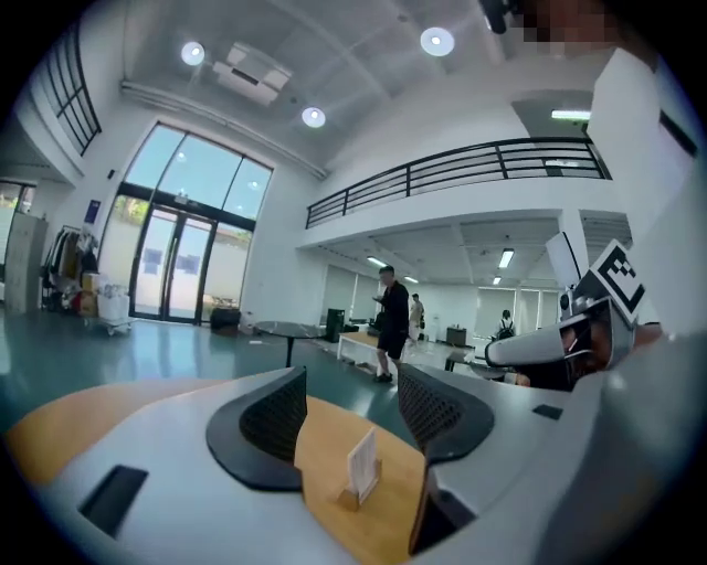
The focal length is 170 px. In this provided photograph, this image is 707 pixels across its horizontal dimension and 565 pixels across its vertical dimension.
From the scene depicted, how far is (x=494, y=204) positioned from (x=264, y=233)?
444.8 centimetres

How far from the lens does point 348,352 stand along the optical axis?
13.973ft

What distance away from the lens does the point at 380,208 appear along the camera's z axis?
2.603 metres

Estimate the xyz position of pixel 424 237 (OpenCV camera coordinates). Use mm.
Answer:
(1477, -1044, 3097)

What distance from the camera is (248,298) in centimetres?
357.2

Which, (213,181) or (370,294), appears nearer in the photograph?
(213,181)

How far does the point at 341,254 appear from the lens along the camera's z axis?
5.500 meters

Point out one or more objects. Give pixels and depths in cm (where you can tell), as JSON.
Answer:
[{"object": "railed balcony", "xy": [465, 166], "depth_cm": 184.8}, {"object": "card", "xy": [361, 465]}]

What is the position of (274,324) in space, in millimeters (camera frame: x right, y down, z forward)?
(-848, 391, 1755)

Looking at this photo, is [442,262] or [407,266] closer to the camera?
[442,262]

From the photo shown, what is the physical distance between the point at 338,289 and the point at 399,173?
4027 millimetres

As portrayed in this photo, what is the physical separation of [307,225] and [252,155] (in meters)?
2.466

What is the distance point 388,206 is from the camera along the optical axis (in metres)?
2.501

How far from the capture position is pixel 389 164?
9.435 feet

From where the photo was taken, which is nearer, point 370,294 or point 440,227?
point 440,227

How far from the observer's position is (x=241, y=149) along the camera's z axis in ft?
9.974

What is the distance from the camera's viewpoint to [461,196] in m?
1.745

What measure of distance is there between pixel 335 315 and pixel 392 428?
394.2 centimetres
